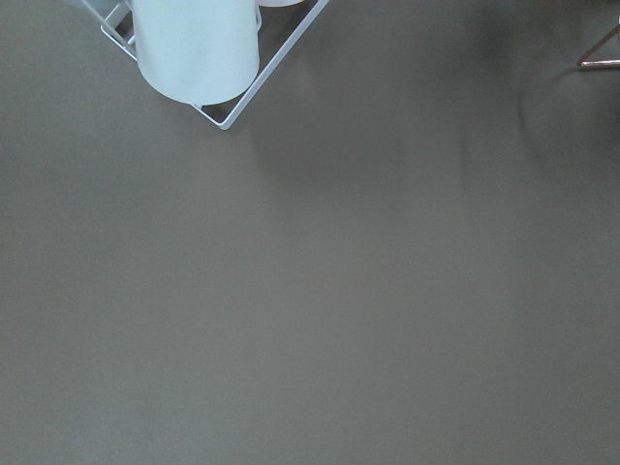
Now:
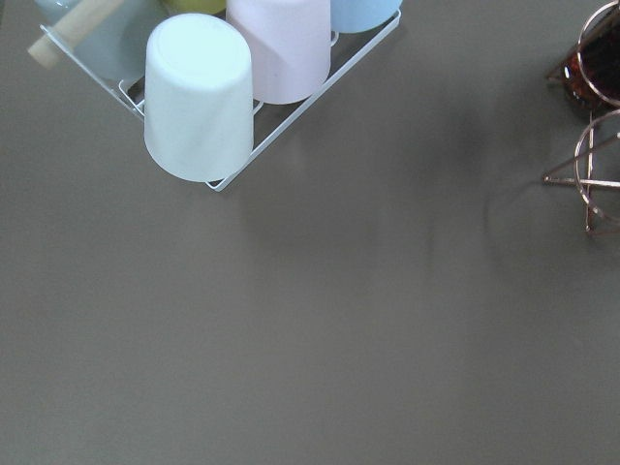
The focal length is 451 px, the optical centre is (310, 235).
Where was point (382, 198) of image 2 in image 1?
[405, 110]
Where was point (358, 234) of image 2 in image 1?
[384, 154]
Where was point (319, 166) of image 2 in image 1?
[331, 85]
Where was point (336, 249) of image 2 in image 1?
[362, 173]
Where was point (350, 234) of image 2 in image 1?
[375, 155]
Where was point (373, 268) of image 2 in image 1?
[405, 188]
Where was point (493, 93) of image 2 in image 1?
out of view
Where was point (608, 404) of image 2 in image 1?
out of view
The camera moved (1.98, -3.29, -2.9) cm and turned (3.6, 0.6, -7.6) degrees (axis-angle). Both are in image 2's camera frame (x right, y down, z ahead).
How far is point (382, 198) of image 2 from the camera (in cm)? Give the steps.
In image 1: (405, 110)
Lens distortion: small
With the camera's turn undone = (405, 110) rotated by (-3.6, -0.6, 7.6) degrees = (412, 153)
Shift in y = 153 − 198 = -45 px
Pixels from centre = 153 − 235 = -82 px
Depth = (focal length × move down − pixels from centre × move ahead) ÷ shift = (451 × (-3.29) − (-82) × (-2.9)) ÷ (-45) = (-1483.79 − 237.8) ÷ (-45) = -1721.59 ÷ (-45) = 38.3 cm
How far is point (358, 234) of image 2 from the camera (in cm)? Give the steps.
In image 1: (384, 154)
Lens distortion: small
With the camera's turn undone = (384, 154) rotated by (-3.6, -0.6, 7.6) degrees = (387, 193)
Shift in y = 193 − 234 = -41 px
Pixels from centre = 193 − 235 = -42 px
Depth = (focal length × move down − pixels from centre × move ahead) ÷ shift = (451 × (-3.29) − (-42) × (-2.9)) ÷ (-41) = (-1483.79 − 121.8) ÷ (-41) = -1605.59 ÷ (-41) = 39.2 cm
